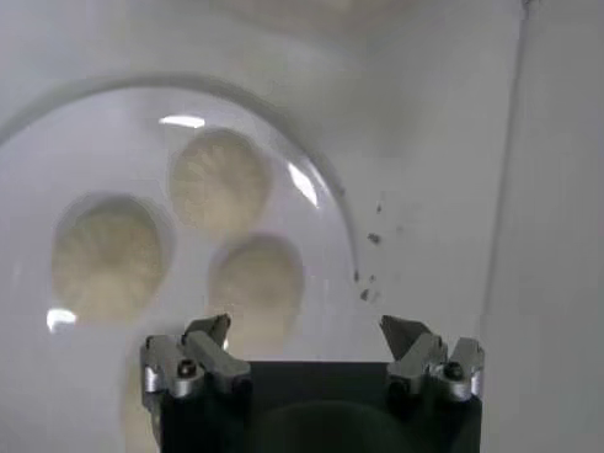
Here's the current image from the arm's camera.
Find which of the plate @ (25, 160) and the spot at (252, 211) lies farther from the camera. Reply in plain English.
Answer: The spot at (252, 211) sits farther back.
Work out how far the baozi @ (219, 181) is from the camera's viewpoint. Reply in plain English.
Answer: 0.33 m from the camera.
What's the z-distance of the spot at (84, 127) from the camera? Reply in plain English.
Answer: About 0.29 m from the camera.
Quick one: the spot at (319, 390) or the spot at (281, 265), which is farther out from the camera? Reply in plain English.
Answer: The spot at (281, 265) is deeper.
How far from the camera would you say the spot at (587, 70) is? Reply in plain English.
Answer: The spot at (587, 70) sits about 0.41 m away.
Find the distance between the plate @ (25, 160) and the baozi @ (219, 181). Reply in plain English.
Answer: About 0.14 m.
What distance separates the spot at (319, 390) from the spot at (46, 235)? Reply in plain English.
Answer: Around 0.25 m.
